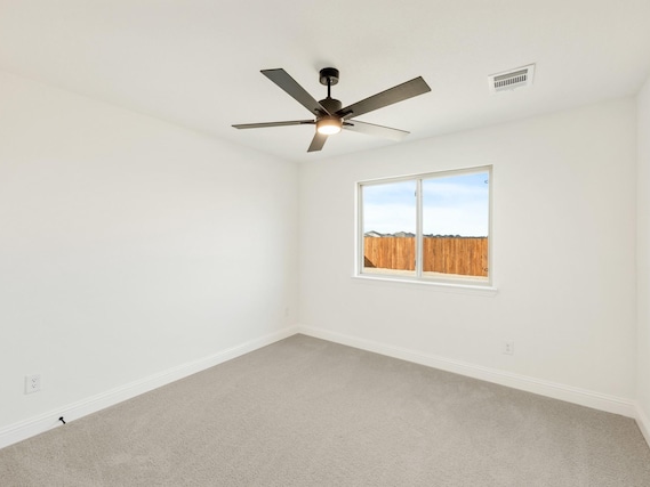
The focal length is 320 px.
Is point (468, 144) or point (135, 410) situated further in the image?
point (468, 144)

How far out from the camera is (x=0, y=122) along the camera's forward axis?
200 centimetres

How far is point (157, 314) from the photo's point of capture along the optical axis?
2.88 metres

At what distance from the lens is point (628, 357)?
2.52 m

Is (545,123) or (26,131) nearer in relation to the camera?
(26,131)

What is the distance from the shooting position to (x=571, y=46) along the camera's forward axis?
1824mm

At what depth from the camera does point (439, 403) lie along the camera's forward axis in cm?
267

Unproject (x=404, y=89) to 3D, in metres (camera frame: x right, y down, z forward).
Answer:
(0.40, -0.78, 1.62)

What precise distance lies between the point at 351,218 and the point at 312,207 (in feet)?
2.09

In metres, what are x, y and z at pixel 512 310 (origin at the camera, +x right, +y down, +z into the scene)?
(1.71, 0.62, 2.98)

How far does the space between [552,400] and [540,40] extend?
269 cm

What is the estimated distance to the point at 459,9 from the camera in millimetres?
1528

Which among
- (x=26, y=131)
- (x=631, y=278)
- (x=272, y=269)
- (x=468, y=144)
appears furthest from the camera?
(x=272, y=269)

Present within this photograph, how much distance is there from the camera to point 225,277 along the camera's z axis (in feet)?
11.5

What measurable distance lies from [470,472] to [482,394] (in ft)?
3.53

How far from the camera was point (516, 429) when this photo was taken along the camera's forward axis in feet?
7.60

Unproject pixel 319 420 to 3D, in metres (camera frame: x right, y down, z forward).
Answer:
(-0.05, 1.32, 2.39)

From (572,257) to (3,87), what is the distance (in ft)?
14.2

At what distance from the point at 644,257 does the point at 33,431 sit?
4388 mm

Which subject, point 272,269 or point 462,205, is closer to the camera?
point 462,205

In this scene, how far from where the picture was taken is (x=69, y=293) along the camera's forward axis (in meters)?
2.31

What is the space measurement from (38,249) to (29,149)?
0.68 metres

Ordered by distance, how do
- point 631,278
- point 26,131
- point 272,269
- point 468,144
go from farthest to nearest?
point 272,269 → point 468,144 → point 631,278 → point 26,131
